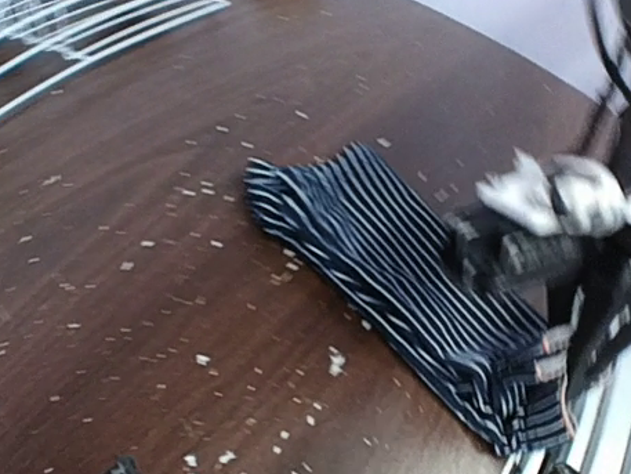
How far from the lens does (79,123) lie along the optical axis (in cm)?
31.3

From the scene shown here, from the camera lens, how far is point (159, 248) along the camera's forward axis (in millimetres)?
254

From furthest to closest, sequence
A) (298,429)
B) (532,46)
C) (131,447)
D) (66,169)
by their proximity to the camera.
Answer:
(532,46) → (66,169) → (298,429) → (131,447)

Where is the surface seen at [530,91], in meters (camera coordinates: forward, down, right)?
(0.496, -0.176, 0.255)

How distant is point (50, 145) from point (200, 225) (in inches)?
5.41

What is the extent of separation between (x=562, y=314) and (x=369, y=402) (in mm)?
106

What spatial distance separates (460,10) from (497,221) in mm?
638

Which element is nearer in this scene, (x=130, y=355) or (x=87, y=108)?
(x=130, y=355)

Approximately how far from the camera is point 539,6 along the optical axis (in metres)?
0.58

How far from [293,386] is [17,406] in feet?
0.45

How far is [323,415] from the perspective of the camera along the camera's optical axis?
20.8cm

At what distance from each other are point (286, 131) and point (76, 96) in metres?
0.18

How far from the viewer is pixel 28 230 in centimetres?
24.3

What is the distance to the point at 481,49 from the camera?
1.807 ft

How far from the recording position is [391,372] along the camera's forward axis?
22.9 centimetres

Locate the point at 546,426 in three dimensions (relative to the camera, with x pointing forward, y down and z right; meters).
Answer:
(0.208, 0.098, 0.120)

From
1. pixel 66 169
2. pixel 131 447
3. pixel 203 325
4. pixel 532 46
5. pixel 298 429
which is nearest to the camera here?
pixel 131 447

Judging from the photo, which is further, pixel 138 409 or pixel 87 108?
pixel 87 108

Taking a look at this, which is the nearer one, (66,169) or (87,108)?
(66,169)

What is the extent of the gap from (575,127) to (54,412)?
1.785ft

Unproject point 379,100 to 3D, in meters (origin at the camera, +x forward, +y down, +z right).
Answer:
(0.400, -0.122, 0.056)

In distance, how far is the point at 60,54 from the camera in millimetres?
369

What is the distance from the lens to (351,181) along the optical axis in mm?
307
